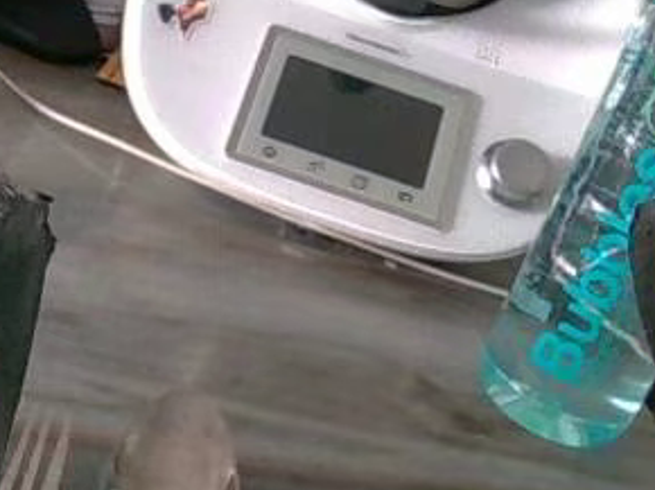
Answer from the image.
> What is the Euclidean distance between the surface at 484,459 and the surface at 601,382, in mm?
59
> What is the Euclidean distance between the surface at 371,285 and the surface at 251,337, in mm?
106
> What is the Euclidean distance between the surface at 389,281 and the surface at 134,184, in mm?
143
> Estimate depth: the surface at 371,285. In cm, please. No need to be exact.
47
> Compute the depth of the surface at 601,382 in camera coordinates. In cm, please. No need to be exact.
38
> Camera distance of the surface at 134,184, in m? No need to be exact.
0.48
